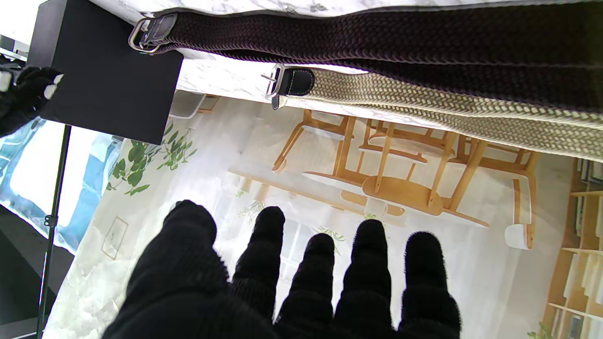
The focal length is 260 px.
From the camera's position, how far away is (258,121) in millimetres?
764

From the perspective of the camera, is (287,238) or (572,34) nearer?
(572,34)

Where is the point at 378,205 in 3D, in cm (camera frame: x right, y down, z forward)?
(17.8, 8.4, 60.2)

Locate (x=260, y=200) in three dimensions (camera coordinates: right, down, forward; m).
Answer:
(-0.110, 0.085, 0.691)

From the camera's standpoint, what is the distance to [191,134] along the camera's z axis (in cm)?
85.6

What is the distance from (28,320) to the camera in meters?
2.554

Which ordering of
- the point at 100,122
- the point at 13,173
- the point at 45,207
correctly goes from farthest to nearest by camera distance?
the point at 13,173, the point at 45,207, the point at 100,122

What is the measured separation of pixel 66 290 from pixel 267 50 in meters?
1.148

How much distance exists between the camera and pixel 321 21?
0.203m

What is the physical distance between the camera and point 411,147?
603 millimetres

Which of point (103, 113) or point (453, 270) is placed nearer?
point (103, 113)

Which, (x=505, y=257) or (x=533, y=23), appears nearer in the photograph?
(x=533, y=23)

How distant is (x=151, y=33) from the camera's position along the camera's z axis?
0.907 feet

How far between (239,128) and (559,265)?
2.648 feet

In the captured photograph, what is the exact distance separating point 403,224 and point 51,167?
2.197 m

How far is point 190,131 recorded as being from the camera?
0.864m

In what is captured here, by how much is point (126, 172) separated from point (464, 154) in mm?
1064

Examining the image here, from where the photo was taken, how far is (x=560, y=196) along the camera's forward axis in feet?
1.716

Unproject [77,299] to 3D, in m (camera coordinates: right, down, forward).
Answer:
(-0.759, 0.442, 0.833)

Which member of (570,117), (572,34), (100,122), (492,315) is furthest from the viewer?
(492,315)

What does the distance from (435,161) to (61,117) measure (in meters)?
0.651

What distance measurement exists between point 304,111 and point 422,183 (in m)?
0.349

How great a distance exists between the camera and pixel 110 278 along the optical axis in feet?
2.646
